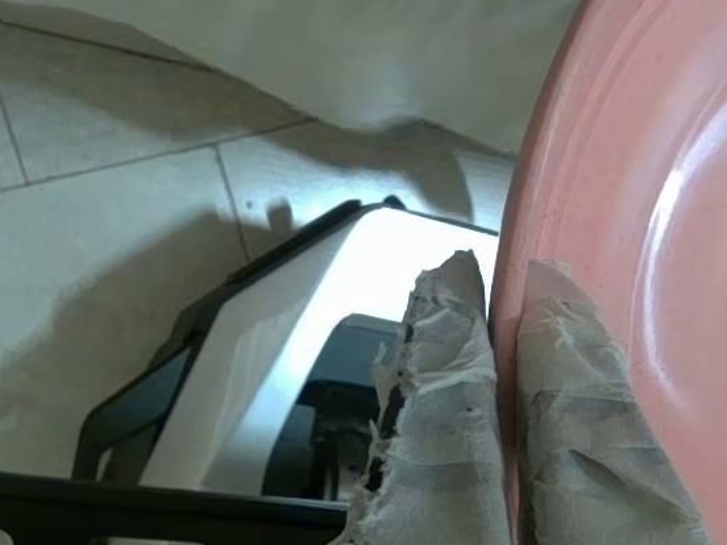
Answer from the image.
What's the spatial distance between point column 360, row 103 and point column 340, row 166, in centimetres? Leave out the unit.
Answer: 31.3
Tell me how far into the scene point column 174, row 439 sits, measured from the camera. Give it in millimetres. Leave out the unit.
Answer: 670
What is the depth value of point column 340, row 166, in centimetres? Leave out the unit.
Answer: 92.9
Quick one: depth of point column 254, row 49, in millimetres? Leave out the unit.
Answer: 578
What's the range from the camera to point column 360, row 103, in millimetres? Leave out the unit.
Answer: 617
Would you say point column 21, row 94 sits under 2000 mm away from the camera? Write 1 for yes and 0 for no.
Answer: 1
